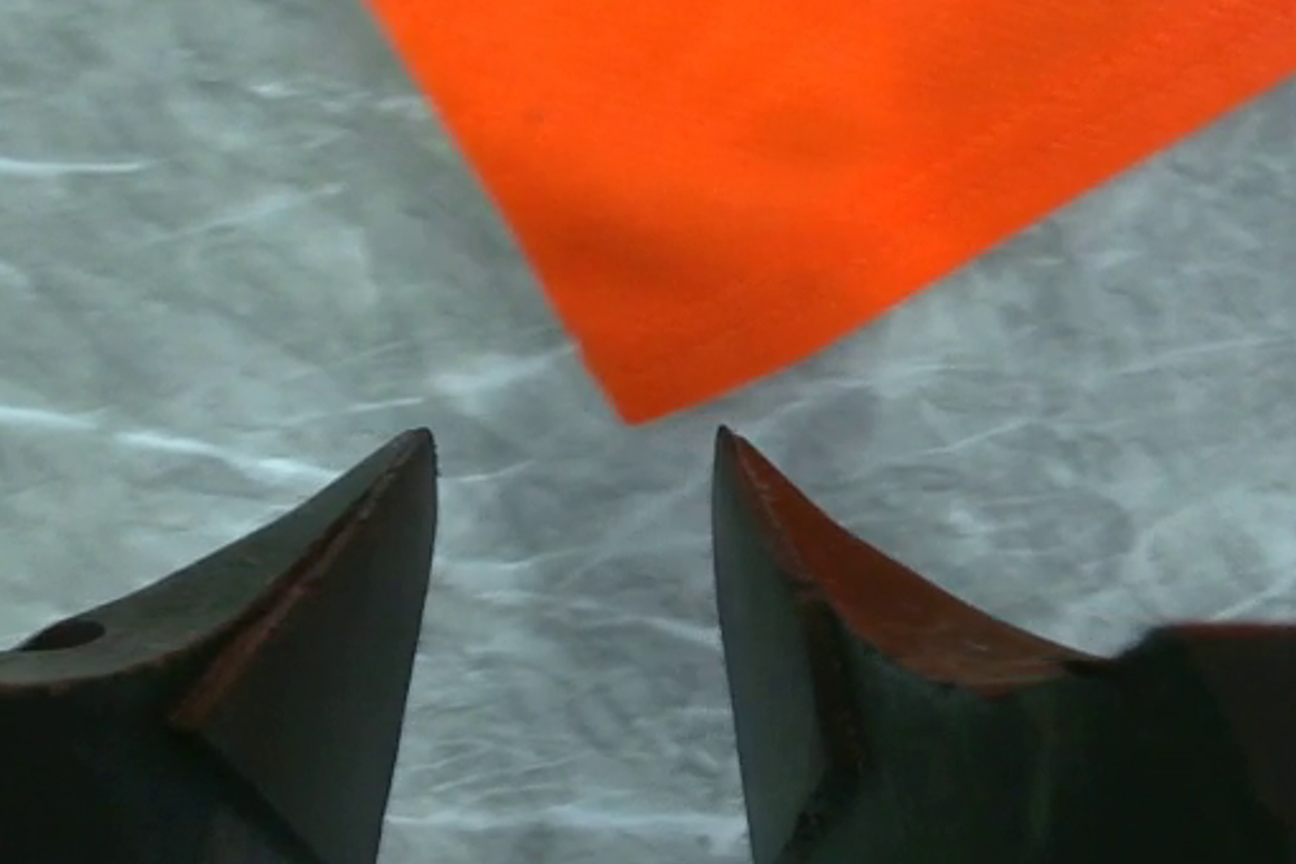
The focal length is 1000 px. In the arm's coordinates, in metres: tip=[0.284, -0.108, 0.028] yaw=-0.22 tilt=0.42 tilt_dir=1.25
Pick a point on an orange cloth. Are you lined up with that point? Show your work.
Orange cloth: at (773, 11)
Where the gripper would land: (568, 390)
Error right in the picture ≈ 0.030 m
Error up in the picture ≈ 0.061 m
Picture right, in the arm's axes = (cos(yaw), sin(yaw)) = (cos(-0.22), sin(-0.22)) = (0.976, -0.218)
Picture up, in the arm's axes = (-sin(yaw), cos(yaw)) = (0.218, 0.976)
Move = error right × picture right + error up × picture up = 0.030 × (0.976, -0.218) + 0.061 × (0.218, 0.976) = (0.043, 0.053) m
Goal = tip + move = (0.284, -0.108) + (0.043, 0.053) = (0.327, -0.055) m
Length of the move = √(0.043² + 0.053²) = 0.068 m
Lined up (within 0.02 m)? 0.068 ≥ 0.02, so no
